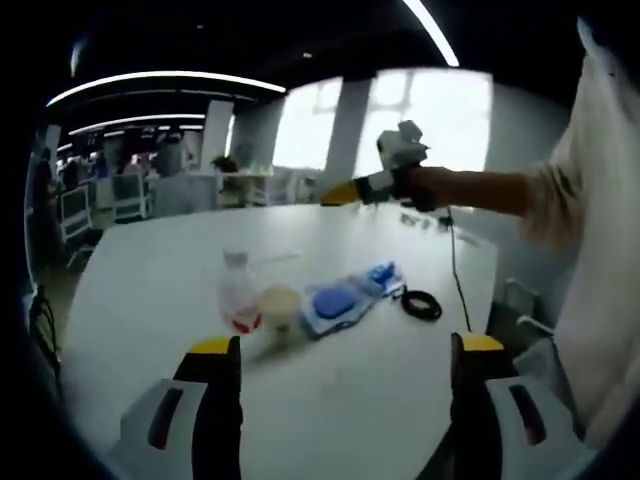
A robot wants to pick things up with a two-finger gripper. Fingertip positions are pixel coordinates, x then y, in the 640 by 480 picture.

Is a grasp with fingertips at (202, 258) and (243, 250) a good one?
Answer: No

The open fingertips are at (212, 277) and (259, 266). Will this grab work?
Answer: Yes

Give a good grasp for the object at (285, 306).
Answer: [[214, 266], [262, 270]]

